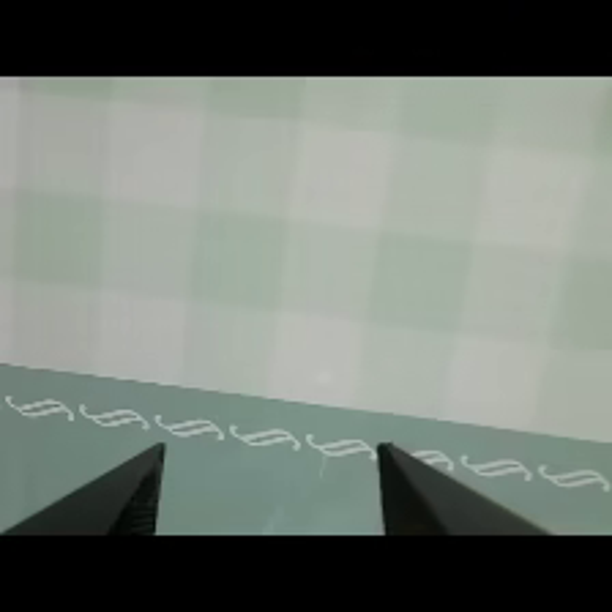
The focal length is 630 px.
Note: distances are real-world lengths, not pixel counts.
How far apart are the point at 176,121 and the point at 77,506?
17.9cm

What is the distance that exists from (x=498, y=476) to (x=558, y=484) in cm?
2.7

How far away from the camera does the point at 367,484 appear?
29.3 centimetres

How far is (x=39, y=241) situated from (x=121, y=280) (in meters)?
0.04

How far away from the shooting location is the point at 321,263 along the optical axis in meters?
0.27

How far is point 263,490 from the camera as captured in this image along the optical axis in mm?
297

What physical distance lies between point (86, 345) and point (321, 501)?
13.1cm

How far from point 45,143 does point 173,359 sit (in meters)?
0.11

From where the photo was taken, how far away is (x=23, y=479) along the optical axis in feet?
0.99

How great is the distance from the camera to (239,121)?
0.26 metres

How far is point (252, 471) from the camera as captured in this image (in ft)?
0.97

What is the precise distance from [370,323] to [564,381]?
89mm

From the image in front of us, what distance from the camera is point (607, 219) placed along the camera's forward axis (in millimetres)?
264

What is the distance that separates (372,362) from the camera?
281 mm

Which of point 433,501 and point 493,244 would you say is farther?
point 493,244

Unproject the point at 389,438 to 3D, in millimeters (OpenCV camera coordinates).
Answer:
(57, 45, 288)

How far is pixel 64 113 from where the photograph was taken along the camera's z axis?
0.27 m

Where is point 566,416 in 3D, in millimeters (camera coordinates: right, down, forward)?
(135, 34, 281)

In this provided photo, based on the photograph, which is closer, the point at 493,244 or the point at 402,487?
the point at 402,487

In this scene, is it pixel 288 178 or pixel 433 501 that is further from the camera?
pixel 288 178

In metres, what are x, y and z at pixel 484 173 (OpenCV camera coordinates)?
(0.092, -0.070, 0.263)
